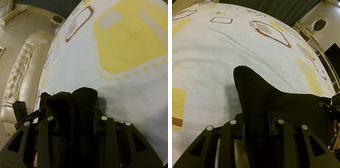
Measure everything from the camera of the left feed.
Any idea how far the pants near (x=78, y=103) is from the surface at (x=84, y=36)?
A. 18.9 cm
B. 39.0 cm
A.

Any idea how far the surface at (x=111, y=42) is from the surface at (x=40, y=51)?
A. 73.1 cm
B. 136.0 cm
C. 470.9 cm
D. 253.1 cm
B.

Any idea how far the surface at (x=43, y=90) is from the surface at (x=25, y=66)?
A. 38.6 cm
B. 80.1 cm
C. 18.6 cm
B.

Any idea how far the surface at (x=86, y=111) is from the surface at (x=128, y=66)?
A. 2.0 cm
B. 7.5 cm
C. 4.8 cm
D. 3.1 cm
B.

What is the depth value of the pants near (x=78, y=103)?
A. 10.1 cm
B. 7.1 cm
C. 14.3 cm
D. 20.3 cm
A.

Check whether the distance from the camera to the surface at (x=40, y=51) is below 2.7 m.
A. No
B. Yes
B.

